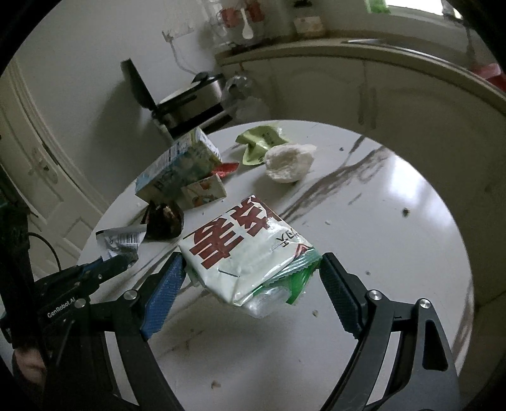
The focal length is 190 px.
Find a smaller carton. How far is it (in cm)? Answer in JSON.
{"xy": [202, 190], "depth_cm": 23.4}
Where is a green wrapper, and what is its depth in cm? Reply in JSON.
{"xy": [259, 142], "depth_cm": 26.5}
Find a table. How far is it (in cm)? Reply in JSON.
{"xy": [379, 237], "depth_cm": 14.2}
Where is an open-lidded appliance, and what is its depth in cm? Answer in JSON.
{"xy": [190, 101], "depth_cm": 71.5}
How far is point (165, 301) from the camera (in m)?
0.07
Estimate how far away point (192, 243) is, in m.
0.10
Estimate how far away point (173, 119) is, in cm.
74.0
